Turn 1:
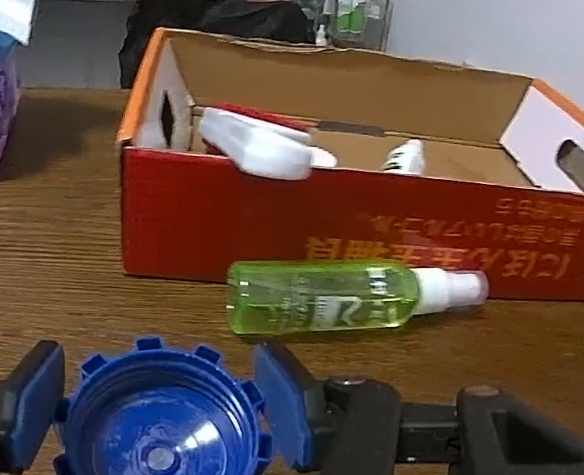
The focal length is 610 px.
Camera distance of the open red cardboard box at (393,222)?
About 11.4 inches.

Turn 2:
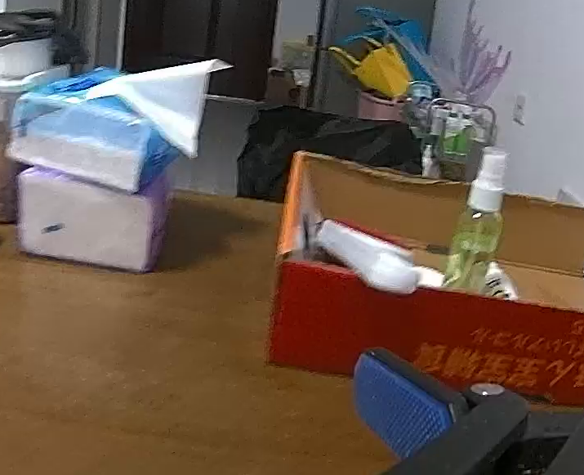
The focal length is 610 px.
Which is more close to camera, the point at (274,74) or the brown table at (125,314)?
The brown table at (125,314).

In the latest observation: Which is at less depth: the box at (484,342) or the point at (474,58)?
The box at (484,342).

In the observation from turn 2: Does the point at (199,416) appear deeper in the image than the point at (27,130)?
No.

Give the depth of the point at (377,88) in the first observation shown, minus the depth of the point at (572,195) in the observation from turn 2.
-39.0 inches.

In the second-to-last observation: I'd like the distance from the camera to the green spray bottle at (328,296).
About 10.5 inches.

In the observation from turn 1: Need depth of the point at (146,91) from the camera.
About 12.5 inches.

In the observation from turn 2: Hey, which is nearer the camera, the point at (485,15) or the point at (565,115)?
The point at (565,115).

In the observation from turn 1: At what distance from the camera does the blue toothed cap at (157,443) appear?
About 5.6 inches.

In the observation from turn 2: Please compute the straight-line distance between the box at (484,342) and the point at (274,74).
About 168.9 inches.

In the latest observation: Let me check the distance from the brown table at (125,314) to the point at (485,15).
About 87.2 inches.

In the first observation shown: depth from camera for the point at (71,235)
About 12.5 inches.

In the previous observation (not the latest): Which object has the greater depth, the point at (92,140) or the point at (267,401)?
The point at (92,140).

